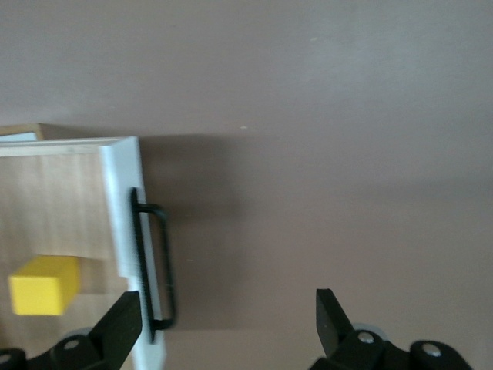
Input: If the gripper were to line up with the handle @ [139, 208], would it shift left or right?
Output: Confirmed: left.
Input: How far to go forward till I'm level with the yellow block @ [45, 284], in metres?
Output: Around 0.161 metres forward.
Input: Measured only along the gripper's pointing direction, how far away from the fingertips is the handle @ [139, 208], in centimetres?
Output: That'd be 17.0 centimetres.
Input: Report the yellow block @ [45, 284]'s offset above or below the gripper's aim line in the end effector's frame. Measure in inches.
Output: It's 2.7 inches down.
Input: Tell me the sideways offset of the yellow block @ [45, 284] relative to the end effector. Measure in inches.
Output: That's 8.5 inches left.
